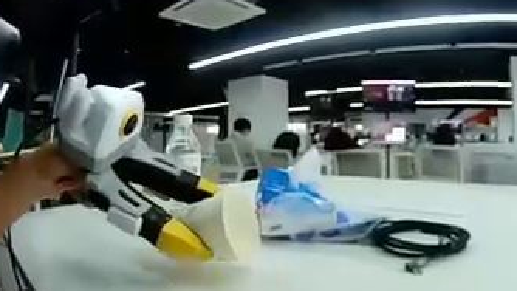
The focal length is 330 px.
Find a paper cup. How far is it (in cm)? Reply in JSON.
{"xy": [225, 219], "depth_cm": 29.0}
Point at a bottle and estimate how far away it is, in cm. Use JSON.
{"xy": [183, 149], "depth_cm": 53.0}
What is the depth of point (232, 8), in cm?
356.2
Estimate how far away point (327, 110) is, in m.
5.174
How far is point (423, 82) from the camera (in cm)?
496.3
